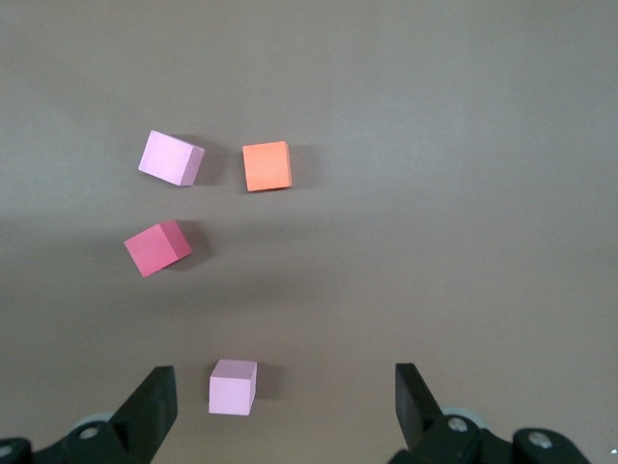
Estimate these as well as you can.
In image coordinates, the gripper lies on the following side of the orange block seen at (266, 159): right.
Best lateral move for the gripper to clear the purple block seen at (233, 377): right.
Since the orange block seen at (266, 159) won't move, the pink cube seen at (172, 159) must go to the right in the image to meet it.
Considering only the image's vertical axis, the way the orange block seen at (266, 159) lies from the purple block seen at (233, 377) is up.
